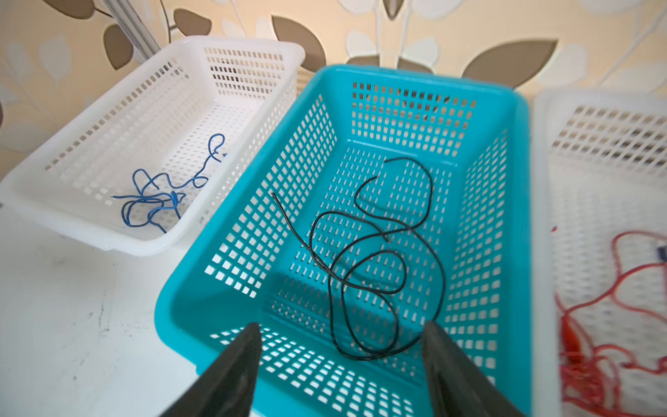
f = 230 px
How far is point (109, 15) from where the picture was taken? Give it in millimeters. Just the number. 504
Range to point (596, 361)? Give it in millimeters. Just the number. 217
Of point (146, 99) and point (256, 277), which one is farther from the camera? point (146, 99)
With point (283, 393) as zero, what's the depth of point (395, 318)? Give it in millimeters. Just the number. 102
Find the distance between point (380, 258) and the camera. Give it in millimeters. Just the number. 289
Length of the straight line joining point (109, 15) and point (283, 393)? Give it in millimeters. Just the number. 764
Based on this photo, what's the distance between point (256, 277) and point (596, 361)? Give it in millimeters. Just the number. 343
